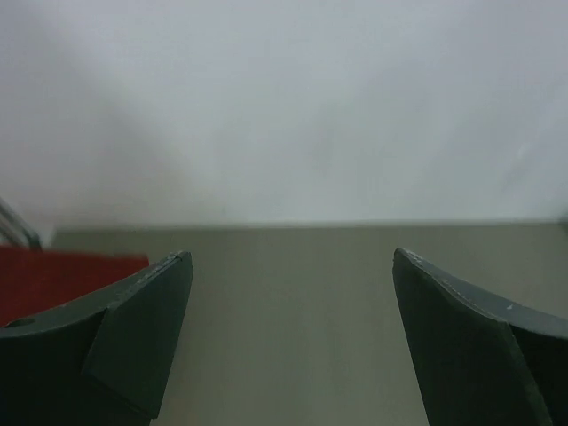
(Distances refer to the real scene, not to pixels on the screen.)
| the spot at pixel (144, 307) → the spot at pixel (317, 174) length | 16.4 inches |
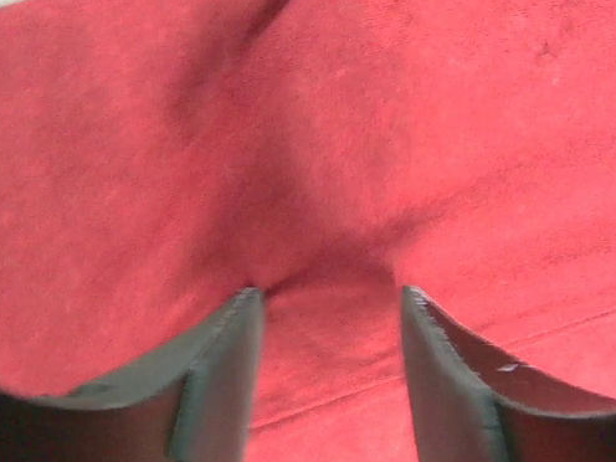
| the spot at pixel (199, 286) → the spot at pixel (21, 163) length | 2.4 inches |
